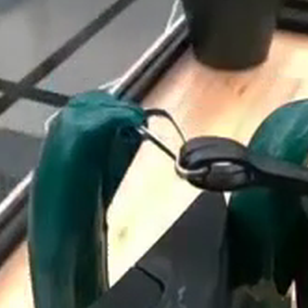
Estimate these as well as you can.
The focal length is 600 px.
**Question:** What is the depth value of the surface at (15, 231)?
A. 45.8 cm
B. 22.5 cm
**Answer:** A. 45.8 cm

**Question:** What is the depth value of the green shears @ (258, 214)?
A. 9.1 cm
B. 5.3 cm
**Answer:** A. 9.1 cm

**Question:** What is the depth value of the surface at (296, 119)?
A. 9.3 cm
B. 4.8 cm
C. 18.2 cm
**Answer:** A. 9.3 cm

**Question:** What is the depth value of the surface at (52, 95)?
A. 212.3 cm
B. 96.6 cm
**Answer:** A. 212.3 cm

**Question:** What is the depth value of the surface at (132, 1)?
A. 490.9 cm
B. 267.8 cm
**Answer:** B. 267.8 cm

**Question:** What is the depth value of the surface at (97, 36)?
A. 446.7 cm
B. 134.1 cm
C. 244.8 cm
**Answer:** C. 244.8 cm

